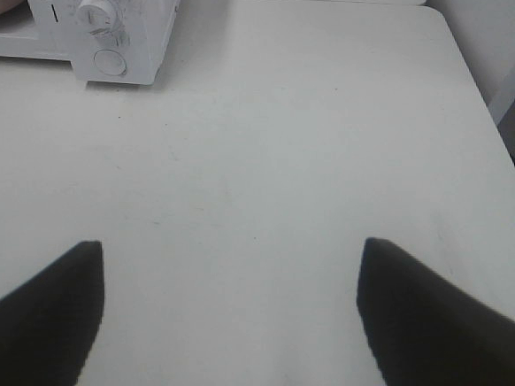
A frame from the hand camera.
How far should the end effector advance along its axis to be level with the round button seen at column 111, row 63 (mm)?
413 mm.
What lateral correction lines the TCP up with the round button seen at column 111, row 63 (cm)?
12.9 cm to the left.
